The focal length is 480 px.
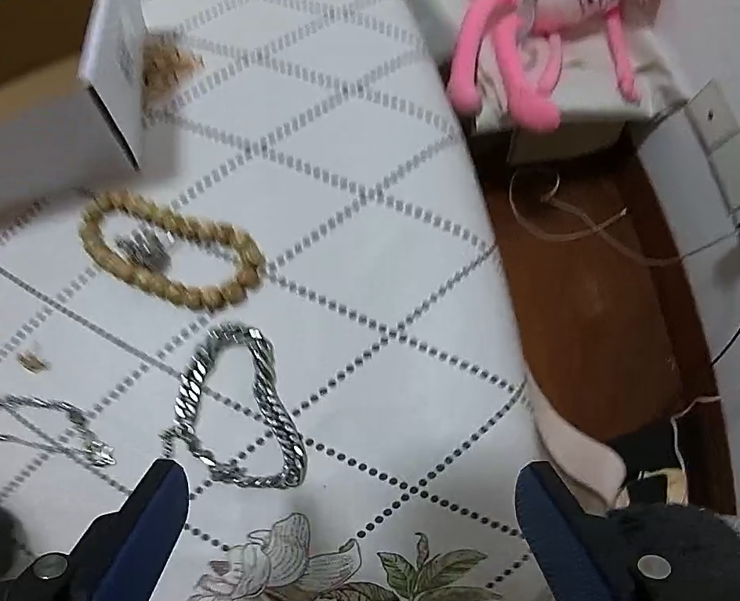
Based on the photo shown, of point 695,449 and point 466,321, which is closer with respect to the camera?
point 466,321

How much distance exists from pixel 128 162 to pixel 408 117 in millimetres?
145

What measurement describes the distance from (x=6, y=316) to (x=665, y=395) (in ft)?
2.725

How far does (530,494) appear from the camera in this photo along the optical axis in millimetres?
100

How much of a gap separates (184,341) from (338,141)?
0.122m

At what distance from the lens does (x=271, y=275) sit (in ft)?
0.693

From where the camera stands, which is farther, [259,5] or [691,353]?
[691,353]

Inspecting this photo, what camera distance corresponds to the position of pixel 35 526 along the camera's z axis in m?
0.167

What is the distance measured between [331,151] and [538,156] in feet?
1.704

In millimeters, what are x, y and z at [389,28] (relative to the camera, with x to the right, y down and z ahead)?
(13, -167, 263)

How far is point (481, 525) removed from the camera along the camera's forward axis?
18.6cm

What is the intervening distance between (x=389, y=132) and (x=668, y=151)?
614mm

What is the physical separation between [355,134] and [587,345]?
58.1 centimetres

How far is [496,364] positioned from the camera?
8.14 inches

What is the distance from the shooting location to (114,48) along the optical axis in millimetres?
184

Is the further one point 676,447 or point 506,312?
point 676,447

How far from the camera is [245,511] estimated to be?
181 mm

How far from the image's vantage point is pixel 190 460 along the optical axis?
0.185m

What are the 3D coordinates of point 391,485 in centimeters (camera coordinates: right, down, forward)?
(0.9, 7.6, 19.0)

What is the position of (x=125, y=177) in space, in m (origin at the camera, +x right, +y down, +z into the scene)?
(-0.124, -0.065, 0.220)

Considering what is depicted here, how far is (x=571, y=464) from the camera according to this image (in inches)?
9.22

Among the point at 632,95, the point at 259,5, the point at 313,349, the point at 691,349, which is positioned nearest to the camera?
the point at 313,349

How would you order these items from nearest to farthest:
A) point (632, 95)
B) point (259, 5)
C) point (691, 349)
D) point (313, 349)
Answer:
point (313, 349), point (259, 5), point (632, 95), point (691, 349)
